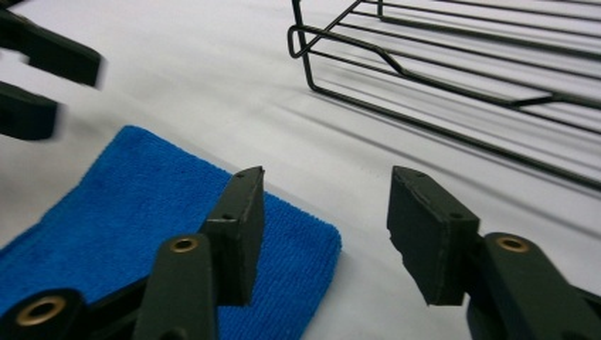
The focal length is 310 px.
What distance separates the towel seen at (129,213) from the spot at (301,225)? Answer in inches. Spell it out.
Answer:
Four inches.
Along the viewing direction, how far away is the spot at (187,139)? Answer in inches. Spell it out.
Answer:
Eight inches.
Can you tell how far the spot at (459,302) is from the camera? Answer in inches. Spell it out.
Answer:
Three inches.
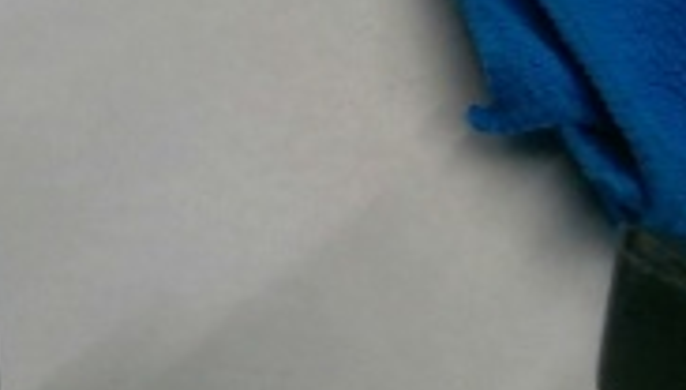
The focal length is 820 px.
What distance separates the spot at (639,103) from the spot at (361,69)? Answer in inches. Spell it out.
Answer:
Two inches.
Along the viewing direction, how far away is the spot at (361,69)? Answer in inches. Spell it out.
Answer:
Seven inches.
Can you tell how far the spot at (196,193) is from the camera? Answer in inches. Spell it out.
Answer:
Six inches.
